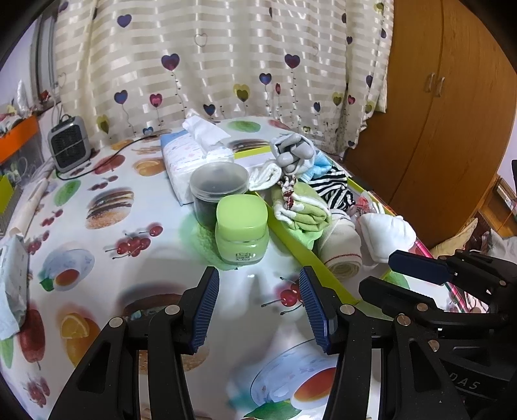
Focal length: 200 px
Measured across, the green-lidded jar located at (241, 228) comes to 4.8 centimetres.
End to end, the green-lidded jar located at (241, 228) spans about 7.0 centimetres.
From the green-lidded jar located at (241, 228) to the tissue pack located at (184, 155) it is 14.0 centimetres.
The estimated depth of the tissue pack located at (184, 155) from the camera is 23.7 centimetres.
